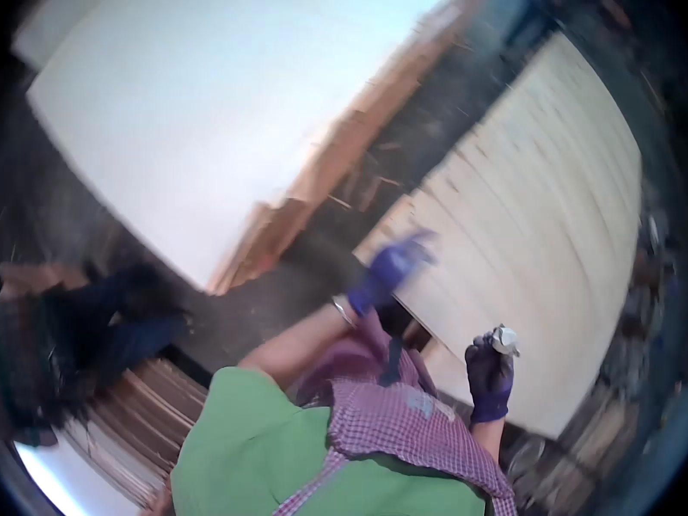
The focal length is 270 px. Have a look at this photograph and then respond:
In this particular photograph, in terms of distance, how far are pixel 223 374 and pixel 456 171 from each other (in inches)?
34.01

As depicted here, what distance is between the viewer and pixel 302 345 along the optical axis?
0.375 meters

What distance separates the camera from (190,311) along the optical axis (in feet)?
4.013

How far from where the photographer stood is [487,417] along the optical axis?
333 millimetres

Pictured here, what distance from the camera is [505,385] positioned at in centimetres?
33.4

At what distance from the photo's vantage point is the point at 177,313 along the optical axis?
1209 millimetres

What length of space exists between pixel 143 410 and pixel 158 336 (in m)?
0.513

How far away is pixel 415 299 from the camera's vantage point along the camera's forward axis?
810mm

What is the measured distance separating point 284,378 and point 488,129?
1038 mm

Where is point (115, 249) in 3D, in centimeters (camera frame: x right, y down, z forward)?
(-137.1, -3.7, 114.8)

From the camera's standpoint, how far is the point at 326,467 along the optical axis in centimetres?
16.1

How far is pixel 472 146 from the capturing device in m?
0.819

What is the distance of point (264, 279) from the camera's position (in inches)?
51.69

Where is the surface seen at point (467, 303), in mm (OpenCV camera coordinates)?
(405, 151, 791)

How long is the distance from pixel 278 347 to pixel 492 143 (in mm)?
967

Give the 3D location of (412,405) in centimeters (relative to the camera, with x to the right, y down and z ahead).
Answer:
(7.7, 16.7, 25.8)

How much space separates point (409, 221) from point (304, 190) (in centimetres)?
49.9
